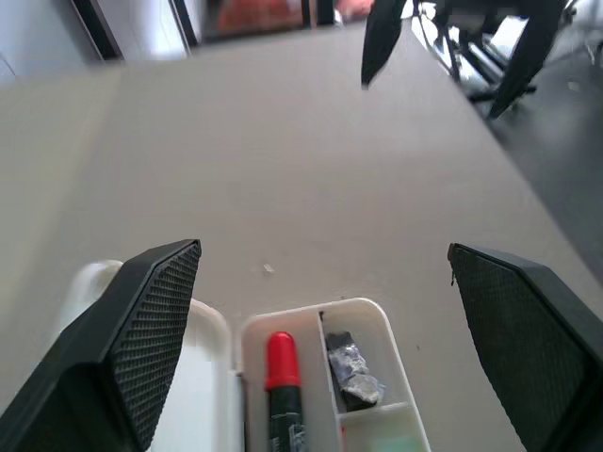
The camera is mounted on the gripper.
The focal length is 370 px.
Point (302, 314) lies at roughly 0.234 meters from the camera.
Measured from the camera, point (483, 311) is 0.086 meters away.
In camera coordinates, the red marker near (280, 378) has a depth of 0.205 meters.
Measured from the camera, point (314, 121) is 0.394 meters away.
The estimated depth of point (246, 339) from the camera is 0.227 meters.
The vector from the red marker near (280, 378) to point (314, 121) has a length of 0.273 meters.
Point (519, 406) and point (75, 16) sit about 1.341 meters from each other.
